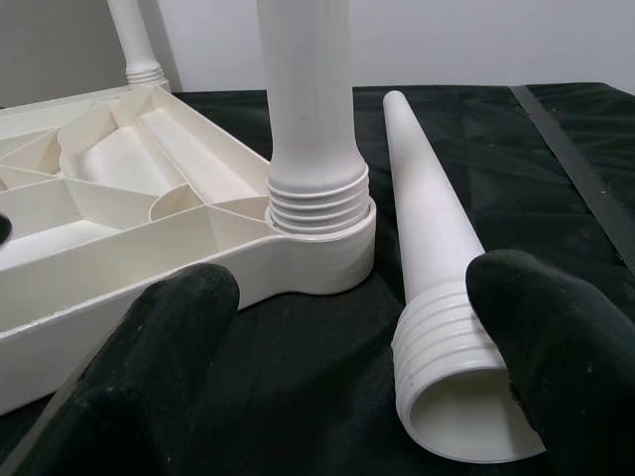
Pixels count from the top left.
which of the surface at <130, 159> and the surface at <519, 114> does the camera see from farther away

the surface at <519, 114>

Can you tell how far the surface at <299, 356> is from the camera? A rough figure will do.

roughly 6 inches

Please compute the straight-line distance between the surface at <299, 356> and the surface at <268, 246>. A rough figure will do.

roughly 2 inches

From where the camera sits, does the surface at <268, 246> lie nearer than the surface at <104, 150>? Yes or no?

yes

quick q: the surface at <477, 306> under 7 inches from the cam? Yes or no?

yes

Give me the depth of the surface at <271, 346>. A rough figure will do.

roughly 6 inches

